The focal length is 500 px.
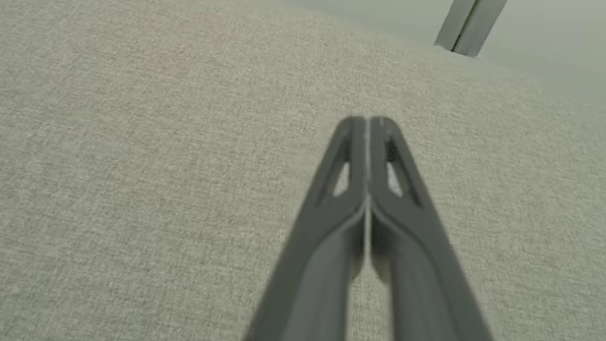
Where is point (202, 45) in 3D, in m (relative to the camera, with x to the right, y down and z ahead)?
(-0.068, -0.086, 0.339)

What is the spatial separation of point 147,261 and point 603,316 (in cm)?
22.4

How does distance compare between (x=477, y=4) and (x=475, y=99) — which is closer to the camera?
(x=475, y=99)

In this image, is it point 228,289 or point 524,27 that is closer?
point 228,289

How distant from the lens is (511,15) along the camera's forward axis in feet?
2.356

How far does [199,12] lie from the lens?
0.377 metres

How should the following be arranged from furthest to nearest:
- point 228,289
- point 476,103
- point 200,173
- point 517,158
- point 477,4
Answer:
point 477,4
point 476,103
point 517,158
point 200,173
point 228,289

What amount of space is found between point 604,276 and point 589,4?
0.586 m

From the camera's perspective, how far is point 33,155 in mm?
241

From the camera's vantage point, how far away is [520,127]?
1.196 ft

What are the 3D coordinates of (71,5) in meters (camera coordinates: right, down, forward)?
(-0.158, -0.113, 0.340)

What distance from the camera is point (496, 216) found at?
283mm

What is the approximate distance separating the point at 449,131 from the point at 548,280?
116 mm

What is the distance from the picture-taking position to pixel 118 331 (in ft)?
0.643

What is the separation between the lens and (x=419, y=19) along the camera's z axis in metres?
0.740

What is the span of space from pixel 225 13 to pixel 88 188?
20.4 centimetres

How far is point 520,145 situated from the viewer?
0.345 meters

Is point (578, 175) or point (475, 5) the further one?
point (475, 5)

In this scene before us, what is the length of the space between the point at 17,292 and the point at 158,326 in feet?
0.172

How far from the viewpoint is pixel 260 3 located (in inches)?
16.86

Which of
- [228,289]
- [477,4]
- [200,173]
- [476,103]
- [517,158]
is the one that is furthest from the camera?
[477,4]

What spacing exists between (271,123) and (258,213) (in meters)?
0.068

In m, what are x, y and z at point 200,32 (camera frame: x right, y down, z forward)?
(-0.073, -0.100, 0.354)
